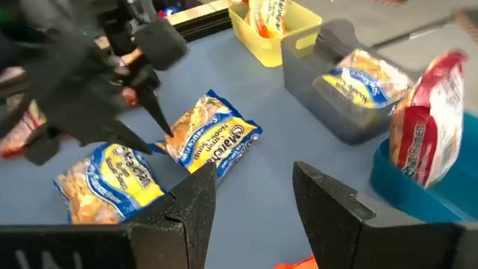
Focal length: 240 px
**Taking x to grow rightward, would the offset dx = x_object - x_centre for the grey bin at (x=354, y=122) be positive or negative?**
positive

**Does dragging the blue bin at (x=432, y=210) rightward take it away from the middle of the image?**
yes

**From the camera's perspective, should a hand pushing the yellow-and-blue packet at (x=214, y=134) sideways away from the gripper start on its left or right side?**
right

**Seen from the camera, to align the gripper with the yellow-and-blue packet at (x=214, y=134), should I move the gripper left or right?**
left

